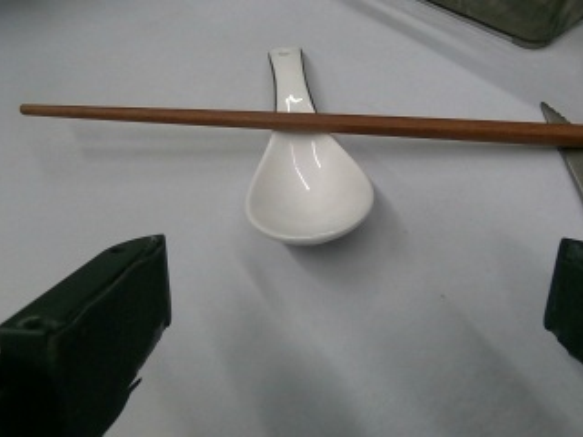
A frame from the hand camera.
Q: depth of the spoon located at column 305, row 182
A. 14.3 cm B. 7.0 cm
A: A
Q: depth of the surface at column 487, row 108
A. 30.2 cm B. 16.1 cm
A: B
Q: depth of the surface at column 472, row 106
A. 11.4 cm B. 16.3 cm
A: B
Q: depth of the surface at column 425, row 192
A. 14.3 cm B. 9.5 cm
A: A
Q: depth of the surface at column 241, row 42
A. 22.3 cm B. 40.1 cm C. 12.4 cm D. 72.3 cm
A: A
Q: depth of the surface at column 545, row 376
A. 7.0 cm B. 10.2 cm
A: B
